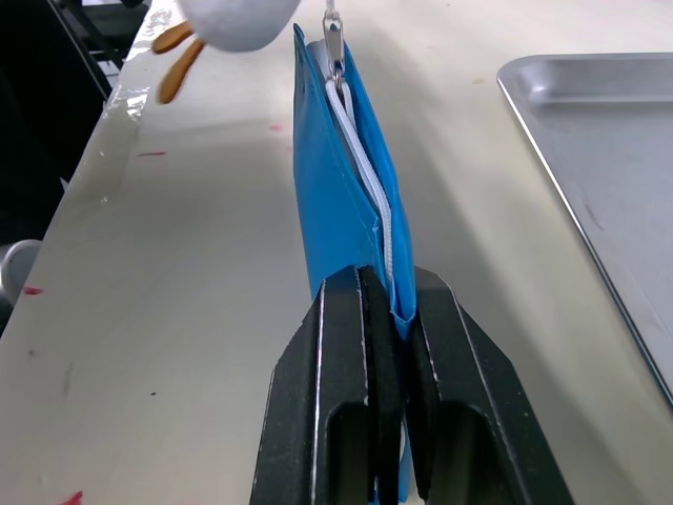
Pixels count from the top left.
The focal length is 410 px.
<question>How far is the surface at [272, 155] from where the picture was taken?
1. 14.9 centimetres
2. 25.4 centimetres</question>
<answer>2</answer>
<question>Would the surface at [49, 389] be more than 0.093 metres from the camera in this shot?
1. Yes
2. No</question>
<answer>1</answer>
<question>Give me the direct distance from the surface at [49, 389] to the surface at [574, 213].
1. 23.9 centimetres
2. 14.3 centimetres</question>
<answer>1</answer>
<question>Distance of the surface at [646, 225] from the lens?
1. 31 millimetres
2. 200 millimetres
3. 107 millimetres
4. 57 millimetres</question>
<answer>2</answer>
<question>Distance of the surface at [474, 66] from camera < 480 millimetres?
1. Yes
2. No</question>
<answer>1</answer>
